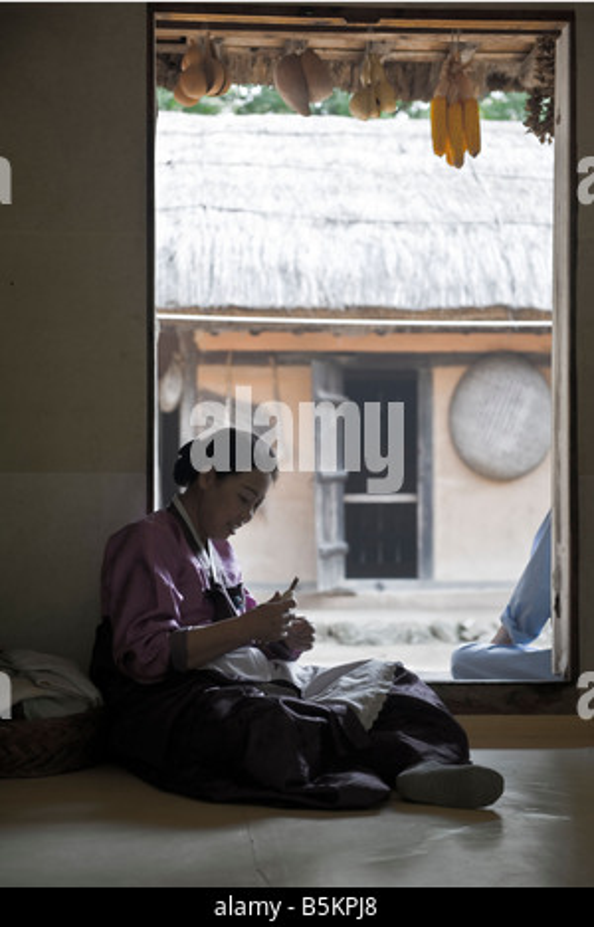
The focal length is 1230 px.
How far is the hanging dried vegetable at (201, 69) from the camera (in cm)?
468.0
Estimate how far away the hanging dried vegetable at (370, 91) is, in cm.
489.8
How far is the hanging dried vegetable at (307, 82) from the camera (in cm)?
477.7
